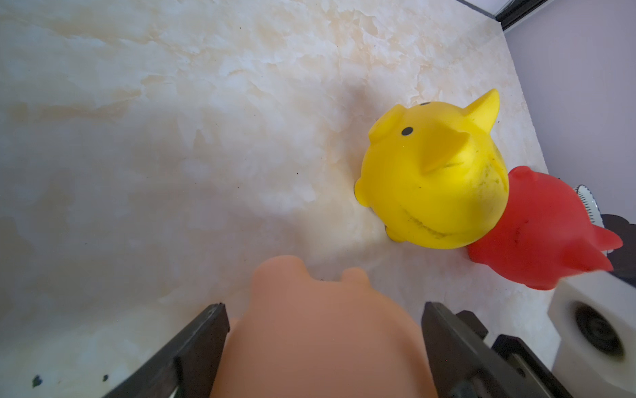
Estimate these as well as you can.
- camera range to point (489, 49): 43.7 centimeters
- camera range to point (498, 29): 47.6 centimeters
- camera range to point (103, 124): 13.7 centimeters
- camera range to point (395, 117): 16.9 centimeters
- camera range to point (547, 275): 22.2 centimeters
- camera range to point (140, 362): 13.0 centimeters
